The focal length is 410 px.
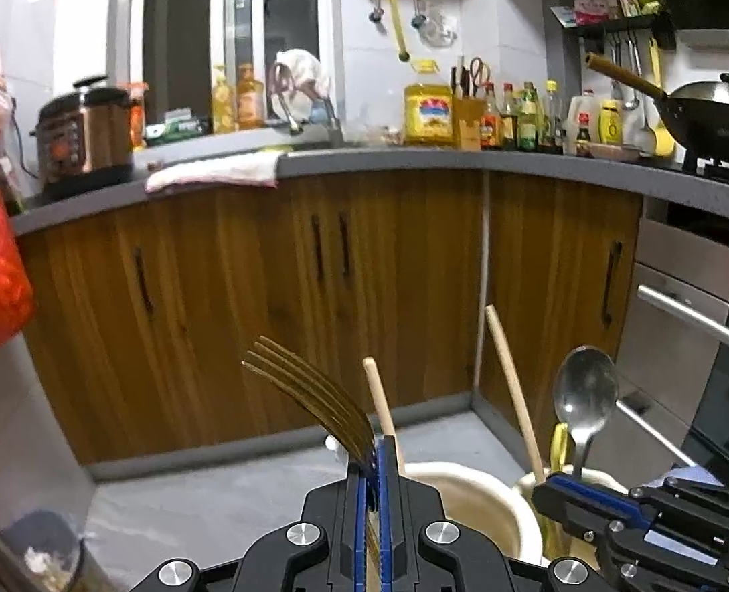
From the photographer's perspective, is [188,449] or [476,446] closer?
[188,449]

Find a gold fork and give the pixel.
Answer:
(308, 388)

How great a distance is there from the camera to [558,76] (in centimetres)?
120.4

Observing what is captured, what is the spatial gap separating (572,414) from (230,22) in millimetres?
1678

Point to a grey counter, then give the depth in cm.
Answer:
[509,161], 84.9 cm

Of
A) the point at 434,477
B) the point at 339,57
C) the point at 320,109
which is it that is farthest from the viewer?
the point at 339,57

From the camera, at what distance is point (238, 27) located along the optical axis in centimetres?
129.0

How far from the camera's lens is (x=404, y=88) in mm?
1359

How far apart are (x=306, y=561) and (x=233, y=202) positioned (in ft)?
2.808

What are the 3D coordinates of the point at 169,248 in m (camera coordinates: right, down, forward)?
(-0.423, -0.113, 0.825)

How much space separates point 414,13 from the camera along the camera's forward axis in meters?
1.280

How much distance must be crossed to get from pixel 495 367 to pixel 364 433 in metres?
1.040

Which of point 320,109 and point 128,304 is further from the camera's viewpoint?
point 320,109

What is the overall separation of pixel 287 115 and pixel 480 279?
0.711 m

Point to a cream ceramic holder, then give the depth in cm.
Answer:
(499, 516), 15.0 cm

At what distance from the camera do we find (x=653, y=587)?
91mm

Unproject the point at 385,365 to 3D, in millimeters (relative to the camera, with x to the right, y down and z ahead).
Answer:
(57, 184, 1085)

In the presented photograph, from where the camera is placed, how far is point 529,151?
121.0 cm

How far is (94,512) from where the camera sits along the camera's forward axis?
850mm

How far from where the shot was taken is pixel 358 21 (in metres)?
1.264

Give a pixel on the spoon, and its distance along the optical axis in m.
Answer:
[584, 395], 0.204 m
